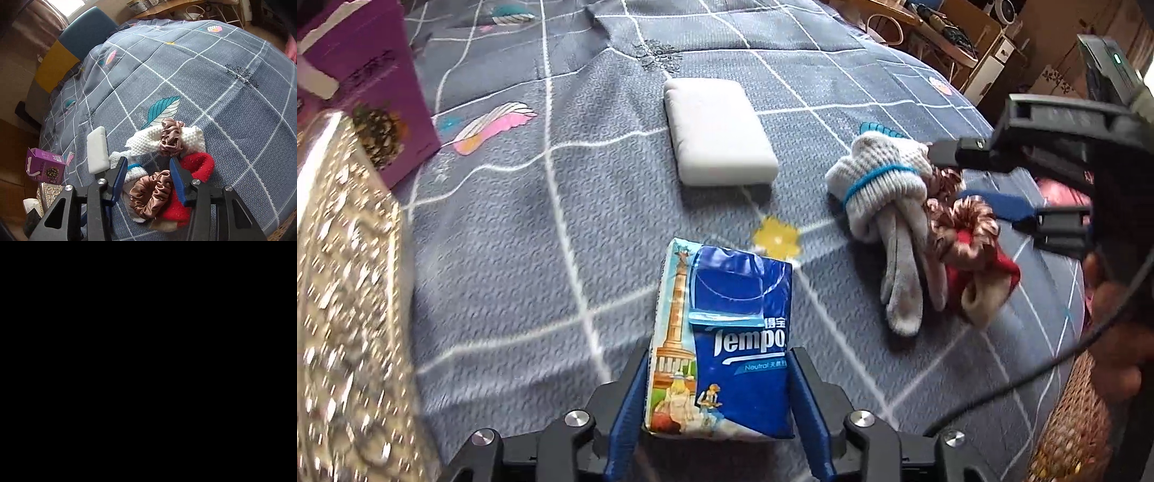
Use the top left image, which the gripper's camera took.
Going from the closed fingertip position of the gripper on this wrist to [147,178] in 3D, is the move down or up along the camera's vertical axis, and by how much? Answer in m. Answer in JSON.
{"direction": "down", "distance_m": 0.022}

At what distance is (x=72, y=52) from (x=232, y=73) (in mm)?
913

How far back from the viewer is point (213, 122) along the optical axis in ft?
0.462

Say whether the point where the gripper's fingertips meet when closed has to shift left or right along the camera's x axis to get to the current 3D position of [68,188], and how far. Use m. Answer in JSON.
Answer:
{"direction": "left", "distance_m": 0.059}

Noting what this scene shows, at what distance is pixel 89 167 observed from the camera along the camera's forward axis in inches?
8.39

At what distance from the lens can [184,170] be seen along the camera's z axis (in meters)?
0.090

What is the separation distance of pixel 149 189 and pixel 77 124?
1.090 ft

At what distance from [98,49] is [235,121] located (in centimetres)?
57.9

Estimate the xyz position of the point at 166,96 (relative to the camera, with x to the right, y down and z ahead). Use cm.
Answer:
(3.4, -5.9, 19.9)

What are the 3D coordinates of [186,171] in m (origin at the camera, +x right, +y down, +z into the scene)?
(0.033, 0.035, 0.089)

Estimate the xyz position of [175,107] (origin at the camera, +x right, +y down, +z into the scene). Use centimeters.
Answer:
(4.6, -3.6, 18.3)

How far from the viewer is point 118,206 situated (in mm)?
166

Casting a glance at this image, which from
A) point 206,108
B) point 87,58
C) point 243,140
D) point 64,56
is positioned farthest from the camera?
point 64,56

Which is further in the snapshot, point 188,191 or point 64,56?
point 64,56

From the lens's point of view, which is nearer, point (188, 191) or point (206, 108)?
point (188, 191)

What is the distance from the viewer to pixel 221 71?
0.158 metres

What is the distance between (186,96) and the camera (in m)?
0.179

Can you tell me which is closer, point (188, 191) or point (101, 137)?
point (188, 191)

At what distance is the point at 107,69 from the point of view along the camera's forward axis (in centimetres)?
33.5

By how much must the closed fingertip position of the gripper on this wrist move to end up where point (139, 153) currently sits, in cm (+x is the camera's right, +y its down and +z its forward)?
(-1.2, -0.5, 2.0)

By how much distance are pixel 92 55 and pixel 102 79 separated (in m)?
0.197

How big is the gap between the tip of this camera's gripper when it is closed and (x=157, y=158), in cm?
4.1

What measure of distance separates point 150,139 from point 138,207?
8.5 centimetres

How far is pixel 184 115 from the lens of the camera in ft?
0.557

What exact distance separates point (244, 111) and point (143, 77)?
0.713ft

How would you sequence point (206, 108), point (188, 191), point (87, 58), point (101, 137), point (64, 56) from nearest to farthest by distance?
point (188, 191)
point (206, 108)
point (101, 137)
point (87, 58)
point (64, 56)

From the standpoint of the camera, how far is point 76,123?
1.112ft
